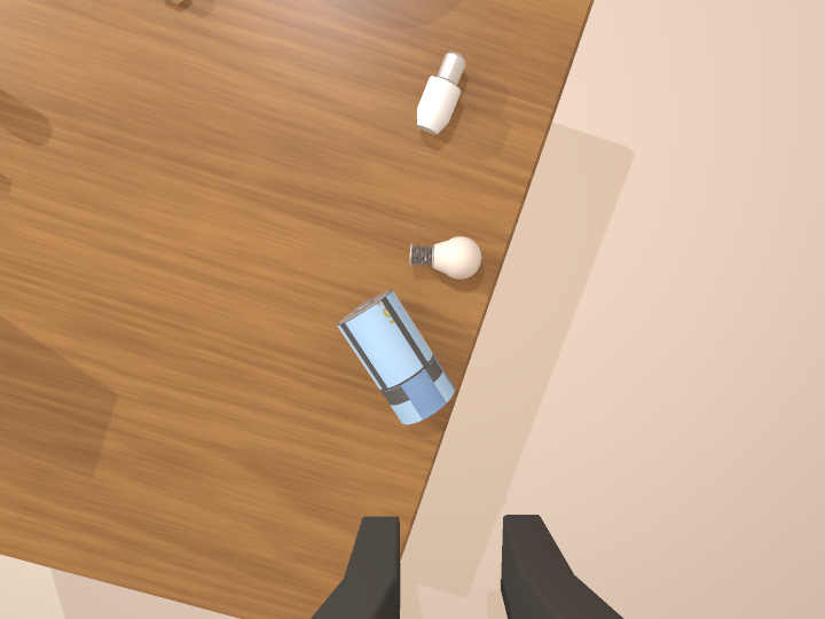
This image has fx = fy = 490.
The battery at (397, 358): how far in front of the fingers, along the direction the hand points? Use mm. About 115 mm along the axis.
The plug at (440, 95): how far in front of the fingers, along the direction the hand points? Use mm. About 133 mm along the axis.
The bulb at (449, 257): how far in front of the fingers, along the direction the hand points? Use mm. About 129 mm along the axis.
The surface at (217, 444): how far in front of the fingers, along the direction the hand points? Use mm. About 147 mm along the axis.
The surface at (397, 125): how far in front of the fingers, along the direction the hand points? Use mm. About 150 mm along the axis.
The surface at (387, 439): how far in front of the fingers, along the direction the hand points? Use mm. About 146 mm along the axis.
